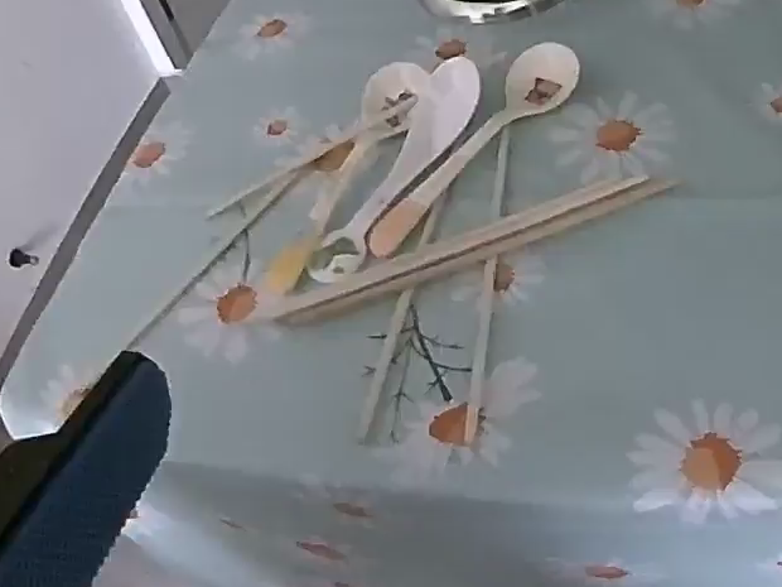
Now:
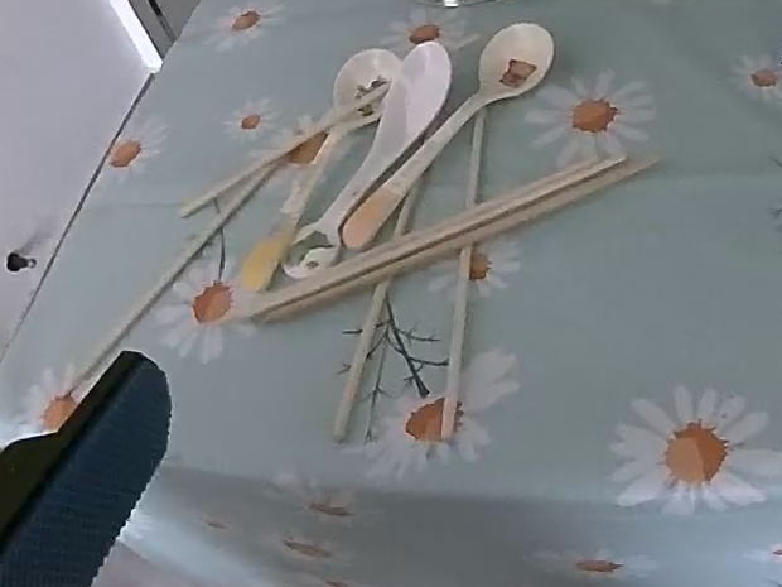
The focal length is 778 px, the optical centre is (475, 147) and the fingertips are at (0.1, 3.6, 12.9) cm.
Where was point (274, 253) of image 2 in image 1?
[300, 257]
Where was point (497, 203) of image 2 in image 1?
[521, 217]
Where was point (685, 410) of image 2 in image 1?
[702, 421]
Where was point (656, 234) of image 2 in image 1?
[676, 251]
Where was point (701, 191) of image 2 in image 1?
[720, 211]
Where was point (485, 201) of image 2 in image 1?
[509, 214]
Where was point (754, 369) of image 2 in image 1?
[767, 384]
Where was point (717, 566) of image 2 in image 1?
[721, 575]
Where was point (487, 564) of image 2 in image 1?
[496, 570]
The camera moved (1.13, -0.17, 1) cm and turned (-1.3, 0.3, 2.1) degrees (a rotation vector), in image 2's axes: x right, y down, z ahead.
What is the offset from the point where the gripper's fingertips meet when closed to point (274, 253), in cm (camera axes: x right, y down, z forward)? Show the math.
In image 1: (300, 257)
Lens distortion: too large to triangulate
Depth ≈ 36.0 cm
Right of the camera ≈ -9.6 cm
Down from the camera ≈ 5.1 cm
From the fingertips = (right, down, depth) − fingertips = (-9.6, 5.1, 36.0) − (0.1, 3.6, 12.9) = (-9.7, 1.5, 23.1) cm
Would closing now pinch that exact spot? no
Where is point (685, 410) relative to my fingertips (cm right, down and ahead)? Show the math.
In image 1: (702, 421)
Lens distortion: too large to triangulate
Depth ≈ 26.8 cm
Right of the camera ≈ 7.8 cm
Down from the camera ≈ 9.7 cm
From the fingertips = (right, down, depth) − fingertips = (7.8, 9.7, 26.8) − (0.1, 3.6, 12.9) = (7.7, 6.1, 13.9) cm
Would closing now pinch that exact spot? no
